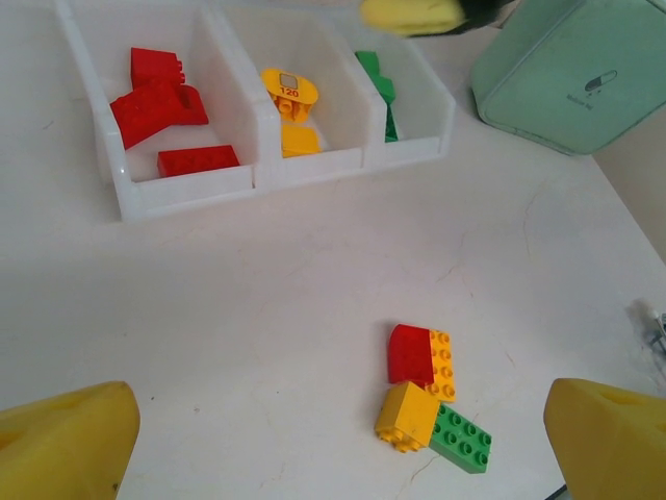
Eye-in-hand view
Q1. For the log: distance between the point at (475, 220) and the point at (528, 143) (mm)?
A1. 240 mm

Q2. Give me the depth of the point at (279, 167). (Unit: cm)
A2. 35.2 cm

